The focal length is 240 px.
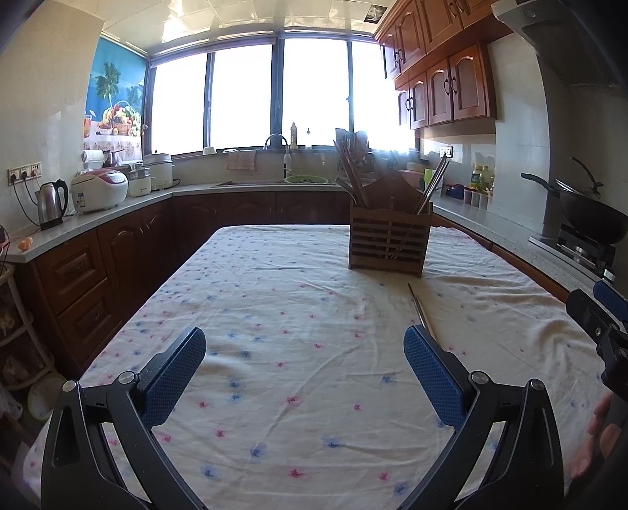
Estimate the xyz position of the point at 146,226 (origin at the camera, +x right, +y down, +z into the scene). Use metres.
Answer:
(-0.867, -0.173, 1.142)

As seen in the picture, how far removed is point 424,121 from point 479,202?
2.400 ft

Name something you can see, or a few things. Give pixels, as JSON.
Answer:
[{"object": "kettle", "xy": [51, 204]}]

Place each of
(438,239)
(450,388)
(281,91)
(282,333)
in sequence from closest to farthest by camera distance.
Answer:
(450,388) < (282,333) < (438,239) < (281,91)

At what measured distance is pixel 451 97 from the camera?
36.48 inches

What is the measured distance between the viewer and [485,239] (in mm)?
582

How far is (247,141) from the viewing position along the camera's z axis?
1.97m

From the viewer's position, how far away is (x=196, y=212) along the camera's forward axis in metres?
1.44

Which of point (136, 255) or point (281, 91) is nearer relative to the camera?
point (136, 255)

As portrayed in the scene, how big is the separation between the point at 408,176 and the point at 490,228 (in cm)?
124.1

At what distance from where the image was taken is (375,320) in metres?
0.29

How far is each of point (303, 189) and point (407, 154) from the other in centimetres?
109.9

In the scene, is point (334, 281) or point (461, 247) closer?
point (334, 281)

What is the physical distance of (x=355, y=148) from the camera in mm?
1631

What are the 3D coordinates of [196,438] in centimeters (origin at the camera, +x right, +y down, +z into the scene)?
(-8.3, 14.2, 13.7)

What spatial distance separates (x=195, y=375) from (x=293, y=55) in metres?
2.44

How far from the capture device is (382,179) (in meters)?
0.43

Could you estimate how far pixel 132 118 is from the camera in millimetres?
1543
